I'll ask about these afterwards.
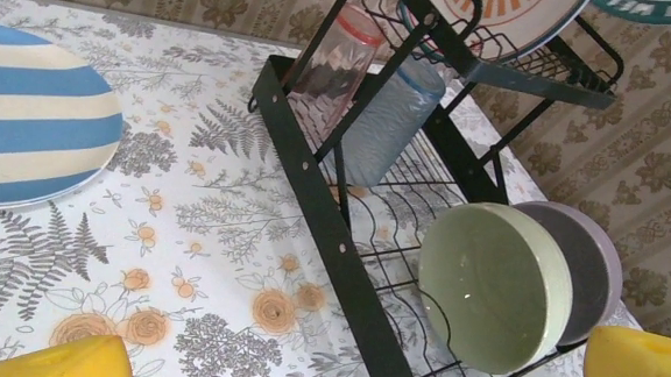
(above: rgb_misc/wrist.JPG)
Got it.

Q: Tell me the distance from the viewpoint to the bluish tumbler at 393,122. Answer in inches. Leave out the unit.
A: 18.4
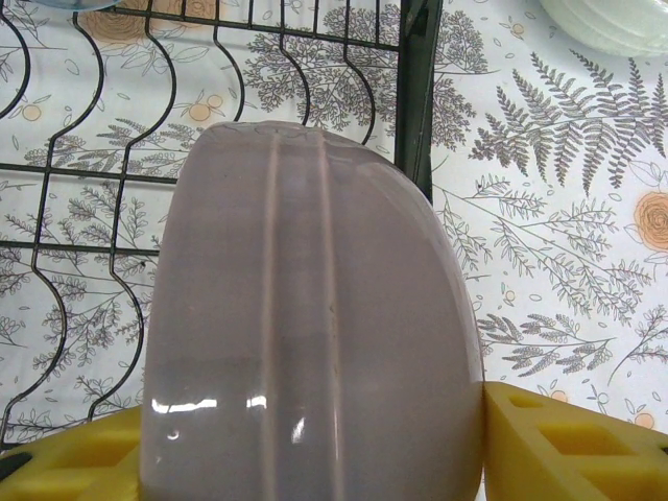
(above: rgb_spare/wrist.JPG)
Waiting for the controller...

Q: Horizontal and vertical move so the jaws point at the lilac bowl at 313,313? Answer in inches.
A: 0.2 to the left and 1.4 up
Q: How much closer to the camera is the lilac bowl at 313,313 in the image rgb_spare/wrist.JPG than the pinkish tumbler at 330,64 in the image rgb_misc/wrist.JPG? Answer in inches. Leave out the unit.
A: 16.0
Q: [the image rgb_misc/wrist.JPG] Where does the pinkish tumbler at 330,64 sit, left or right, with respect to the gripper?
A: left
